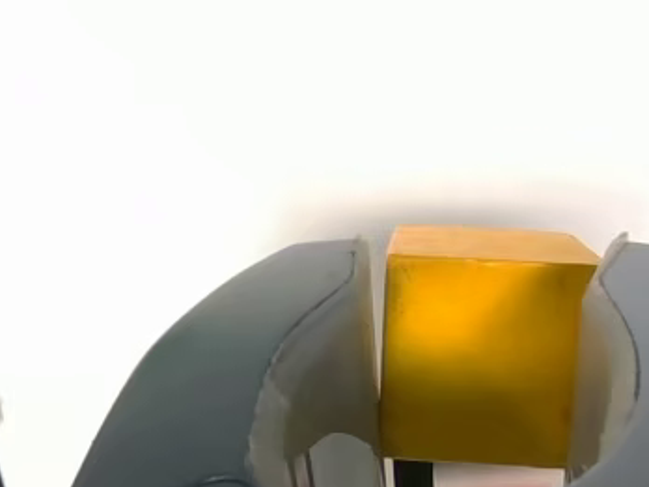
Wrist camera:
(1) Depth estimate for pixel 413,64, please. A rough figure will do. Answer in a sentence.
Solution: As far as I can tell, pixel 413,64 is 28 cm from the camera.
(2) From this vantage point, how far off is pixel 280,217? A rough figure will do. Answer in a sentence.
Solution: From the viewpoint of this photo, pixel 280,217 is 29 cm away.
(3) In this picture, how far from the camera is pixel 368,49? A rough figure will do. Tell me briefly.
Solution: The camera is separated from pixel 368,49 by 28 cm.
